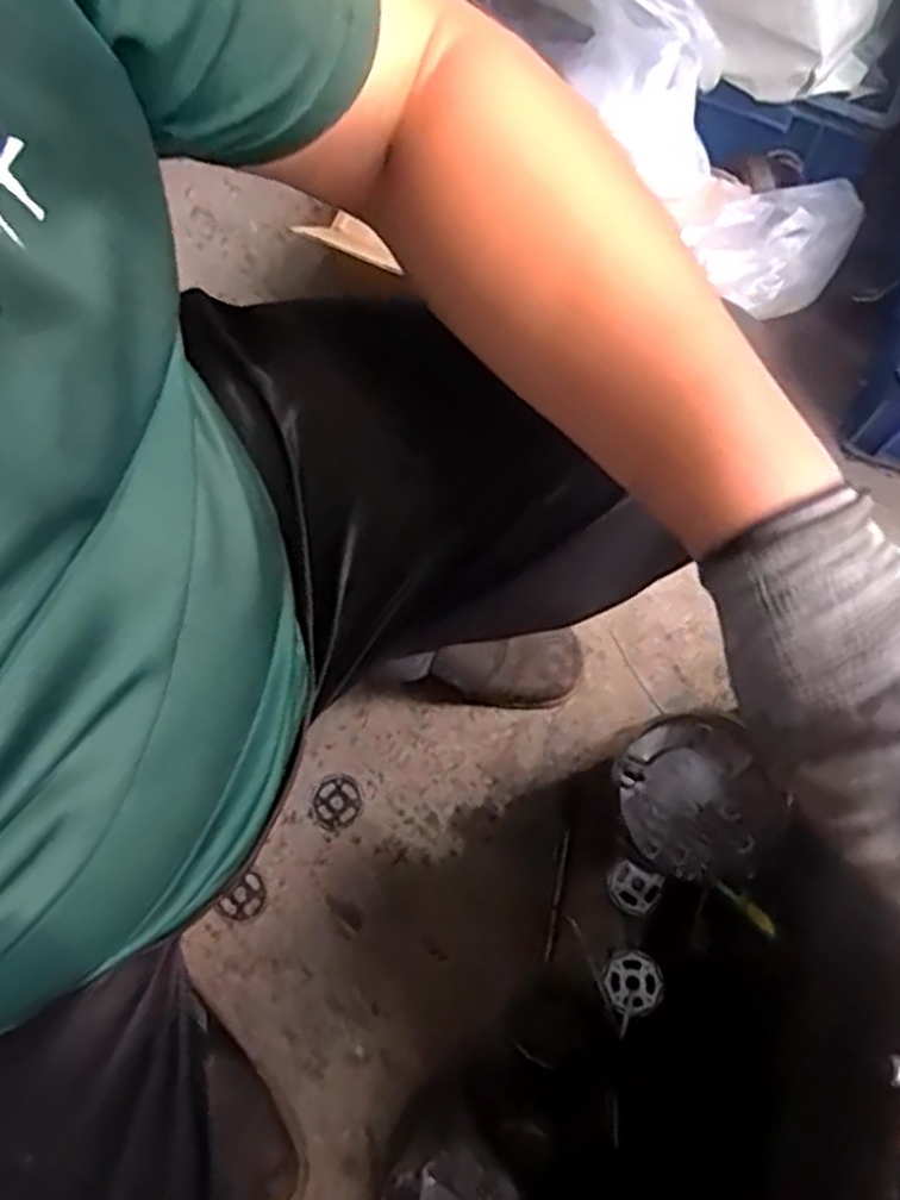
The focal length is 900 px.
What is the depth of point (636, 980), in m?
0.771
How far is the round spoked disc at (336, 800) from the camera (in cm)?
83.3
